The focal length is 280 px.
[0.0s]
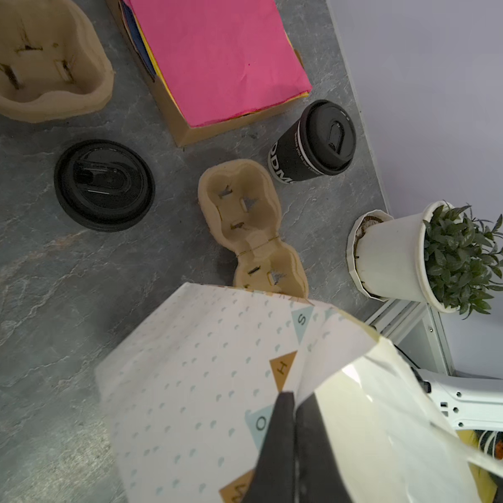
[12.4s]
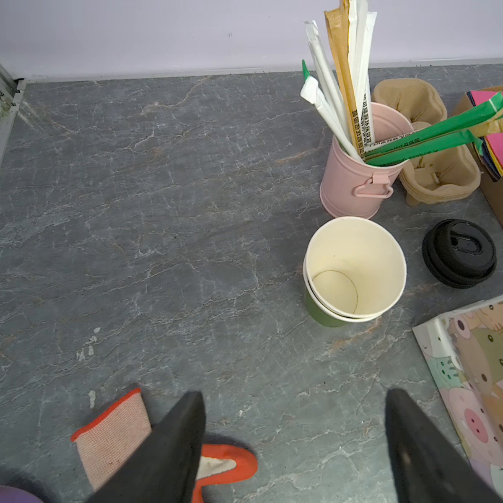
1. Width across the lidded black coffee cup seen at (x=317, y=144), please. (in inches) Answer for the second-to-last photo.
3in
